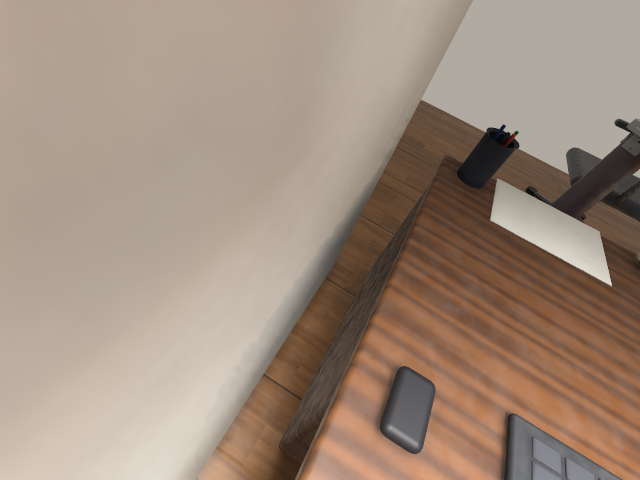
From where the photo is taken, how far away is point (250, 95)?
128 millimetres

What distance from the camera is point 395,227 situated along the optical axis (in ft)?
6.138

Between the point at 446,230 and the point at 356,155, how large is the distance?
0.439 m

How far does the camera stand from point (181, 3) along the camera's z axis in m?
0.079

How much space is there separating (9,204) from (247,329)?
1.156 feet

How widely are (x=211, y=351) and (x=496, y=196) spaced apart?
3.035 feet

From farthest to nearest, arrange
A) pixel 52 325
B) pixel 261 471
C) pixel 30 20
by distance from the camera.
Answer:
pixel 261 471 → pixel 52 325 → pixel 30 20

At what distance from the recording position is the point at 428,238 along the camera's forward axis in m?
0.744

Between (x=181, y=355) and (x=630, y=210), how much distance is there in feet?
8.237

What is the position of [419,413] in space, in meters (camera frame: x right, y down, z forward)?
(0.143, 0.249, 0.455)

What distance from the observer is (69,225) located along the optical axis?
8.4 centimetres

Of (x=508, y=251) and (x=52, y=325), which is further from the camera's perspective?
(x=508, y=251)

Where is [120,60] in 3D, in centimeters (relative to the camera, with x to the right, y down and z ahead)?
(-4.6, -4.1, 7.3)

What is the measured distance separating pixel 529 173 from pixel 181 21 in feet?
10.972

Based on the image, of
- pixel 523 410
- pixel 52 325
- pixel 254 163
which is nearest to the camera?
pixel 52 325

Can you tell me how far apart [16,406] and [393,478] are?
456mm

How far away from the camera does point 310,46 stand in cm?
15.2

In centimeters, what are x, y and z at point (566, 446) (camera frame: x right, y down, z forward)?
(38.4, 32.1, 49.4)

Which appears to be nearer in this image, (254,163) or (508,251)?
(254,163)

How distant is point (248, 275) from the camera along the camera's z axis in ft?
0.883

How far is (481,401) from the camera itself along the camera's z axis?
0.522m

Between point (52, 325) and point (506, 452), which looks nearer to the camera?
point (52, 325)

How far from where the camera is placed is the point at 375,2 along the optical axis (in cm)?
19.8
